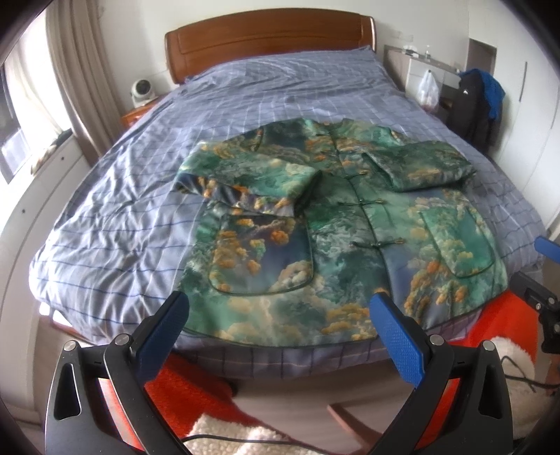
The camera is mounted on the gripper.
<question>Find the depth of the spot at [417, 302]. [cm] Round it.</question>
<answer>approx. 23 centimeters</answer>
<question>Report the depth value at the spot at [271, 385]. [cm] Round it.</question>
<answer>approx. 63 centimeters</answer>
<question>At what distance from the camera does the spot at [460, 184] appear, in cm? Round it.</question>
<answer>approx. 36 centimeters</answer>
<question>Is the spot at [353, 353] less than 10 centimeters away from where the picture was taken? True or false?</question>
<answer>false</answer>
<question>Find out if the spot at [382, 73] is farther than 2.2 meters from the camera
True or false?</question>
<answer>false</answer>
